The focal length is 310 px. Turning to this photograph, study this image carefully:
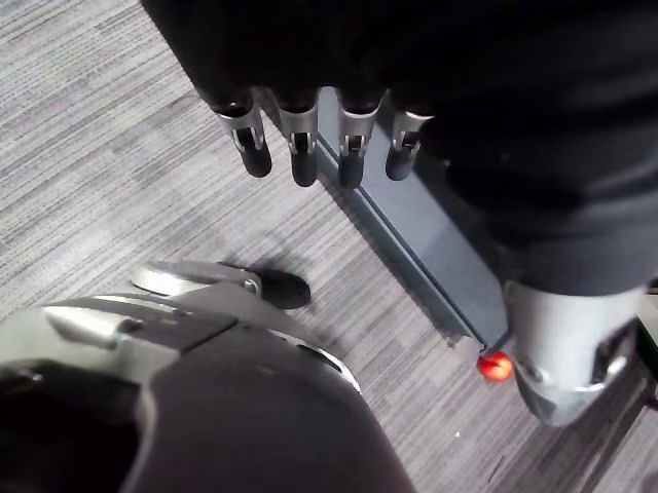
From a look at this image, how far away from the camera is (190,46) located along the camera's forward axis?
7.3 cm

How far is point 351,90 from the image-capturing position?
94 mm

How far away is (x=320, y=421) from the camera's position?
0.122m

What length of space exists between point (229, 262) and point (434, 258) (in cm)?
34.6

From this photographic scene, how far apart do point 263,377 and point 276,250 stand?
0.446 meters

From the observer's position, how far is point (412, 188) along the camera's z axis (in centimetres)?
48.9

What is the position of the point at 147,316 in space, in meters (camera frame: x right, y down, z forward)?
(-0.091, 0.029, 0.149)

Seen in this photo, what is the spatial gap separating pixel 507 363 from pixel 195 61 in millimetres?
651

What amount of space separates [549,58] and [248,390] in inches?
5.04

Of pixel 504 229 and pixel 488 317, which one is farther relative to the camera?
pixel 488 317

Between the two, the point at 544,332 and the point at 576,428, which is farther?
the point at 576,428

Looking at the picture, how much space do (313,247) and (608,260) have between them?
1.725 feet

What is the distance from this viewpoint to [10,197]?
484 mm

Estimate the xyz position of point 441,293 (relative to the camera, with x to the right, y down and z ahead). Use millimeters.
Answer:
(157, 57, 474)

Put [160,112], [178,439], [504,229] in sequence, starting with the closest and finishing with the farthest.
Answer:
[504,229] → [178,439] → [160,112]

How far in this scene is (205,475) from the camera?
0.281ft

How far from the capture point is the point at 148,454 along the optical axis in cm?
8.6

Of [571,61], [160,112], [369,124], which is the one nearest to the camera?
[571,61]

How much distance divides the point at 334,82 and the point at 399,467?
0.151m

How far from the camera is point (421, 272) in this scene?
479mm

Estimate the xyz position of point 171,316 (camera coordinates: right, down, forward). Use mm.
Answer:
(-83, 31, 156)

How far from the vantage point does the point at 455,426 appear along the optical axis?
604 mm

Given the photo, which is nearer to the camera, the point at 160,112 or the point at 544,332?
the point at 544,332
